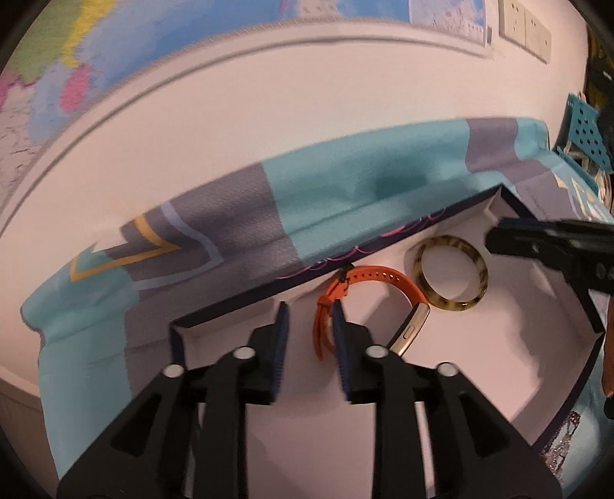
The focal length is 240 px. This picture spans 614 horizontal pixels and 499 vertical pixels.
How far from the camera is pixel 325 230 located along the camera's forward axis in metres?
0.185

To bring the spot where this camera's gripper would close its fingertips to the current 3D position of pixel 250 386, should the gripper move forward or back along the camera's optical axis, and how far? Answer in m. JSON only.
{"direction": "back", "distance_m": 0.065}

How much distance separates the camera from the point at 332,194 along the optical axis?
0.215m

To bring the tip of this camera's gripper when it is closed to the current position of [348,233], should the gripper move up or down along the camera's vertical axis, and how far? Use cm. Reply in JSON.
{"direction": "up", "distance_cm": 4.5}

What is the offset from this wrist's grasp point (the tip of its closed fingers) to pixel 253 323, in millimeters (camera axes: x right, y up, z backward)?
(-37, -16, -18)

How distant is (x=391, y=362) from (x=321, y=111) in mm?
187

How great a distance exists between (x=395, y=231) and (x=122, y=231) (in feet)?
0.741

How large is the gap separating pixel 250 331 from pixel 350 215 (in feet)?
0.397

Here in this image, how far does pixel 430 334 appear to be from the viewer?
0.427 feet

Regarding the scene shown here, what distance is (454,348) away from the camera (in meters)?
0.122

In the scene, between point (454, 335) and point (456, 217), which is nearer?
point (454, 335)

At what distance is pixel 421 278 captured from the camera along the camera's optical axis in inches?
5.78

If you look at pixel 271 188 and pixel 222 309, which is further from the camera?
pixel 271 188

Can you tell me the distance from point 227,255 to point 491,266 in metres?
0.232

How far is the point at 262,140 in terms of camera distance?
0.176m

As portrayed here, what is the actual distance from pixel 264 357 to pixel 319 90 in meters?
0.187

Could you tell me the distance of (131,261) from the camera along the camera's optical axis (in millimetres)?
181

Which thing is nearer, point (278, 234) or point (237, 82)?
point (237, 82)

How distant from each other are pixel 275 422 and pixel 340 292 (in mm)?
92

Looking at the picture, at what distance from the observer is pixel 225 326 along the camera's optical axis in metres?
0.145

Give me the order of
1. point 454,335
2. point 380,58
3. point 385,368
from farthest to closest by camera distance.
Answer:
1. point 380,58
2. point 454,335
3. point 385,368

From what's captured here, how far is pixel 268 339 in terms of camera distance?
0.089 meters

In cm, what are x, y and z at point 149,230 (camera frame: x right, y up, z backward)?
(-13.7, 1.5, -16.9)

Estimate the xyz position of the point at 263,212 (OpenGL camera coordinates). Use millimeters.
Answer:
(-40, 31, -204)

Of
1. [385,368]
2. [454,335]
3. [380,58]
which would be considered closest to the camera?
[385,368]

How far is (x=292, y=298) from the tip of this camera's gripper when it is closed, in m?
0.022

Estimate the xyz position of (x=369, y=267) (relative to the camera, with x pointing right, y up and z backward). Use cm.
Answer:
(3.9, -1.3, -14.8)
